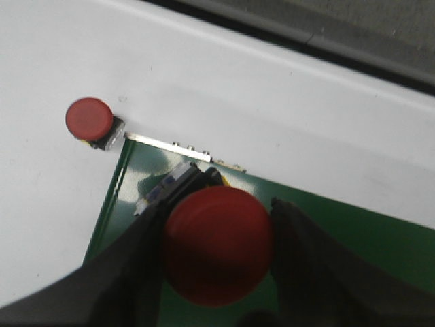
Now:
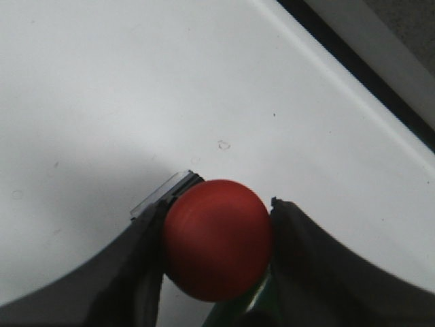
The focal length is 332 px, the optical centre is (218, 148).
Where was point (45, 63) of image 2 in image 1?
[1, 89]
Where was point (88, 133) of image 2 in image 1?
[37, 117]
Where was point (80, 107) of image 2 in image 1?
[27, 105]
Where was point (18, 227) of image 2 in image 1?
[18, 178]
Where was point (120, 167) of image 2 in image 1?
[62, 131]
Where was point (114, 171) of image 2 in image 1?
[59, 134]
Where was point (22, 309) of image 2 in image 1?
on the gripper
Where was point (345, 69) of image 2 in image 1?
[196, 16]
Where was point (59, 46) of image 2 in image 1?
[5, 77]
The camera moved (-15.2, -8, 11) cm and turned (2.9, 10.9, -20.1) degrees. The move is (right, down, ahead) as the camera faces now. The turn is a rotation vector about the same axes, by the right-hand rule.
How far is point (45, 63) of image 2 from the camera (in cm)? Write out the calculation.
In image 1: (1, 89)
Lens distortion: small
Corrected for the turn = (1, 89) rotated by (-2.9, -10.9, 20.1) degrees = (-60, 6)
Shift in x = -60 - 45 = -105 px
Pixels from centre = -60 - 218 = -278 px
Depth = (focal length * move right - pixels from centre * move ahead) / shift = (332 * (-15.2) - (-278) * 11) / (-105) = (-5046.4 - (-3058)) / (-105) = -1988.4 / (-105) = 18.9 cm
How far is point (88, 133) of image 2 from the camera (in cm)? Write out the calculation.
In image 1: (37, 117)
Lens distortion: small
Corrected for the turn = (37, 117) rotated by (-2.9, -10.9, 20.1) degrees = (-29, 51)
Shift in x = -29 - 88 = -117 px
Pixels from centre = -29 - 218 = -247 px
Depth = (focal length * move right - pixels from centre * move ahead) / shift = (332 * (-15.2) - (-247) * 11) / (-117) = (-5046.4 - (-2717)) / (-117) = -2329.4 / (-117) = 19.9 cm
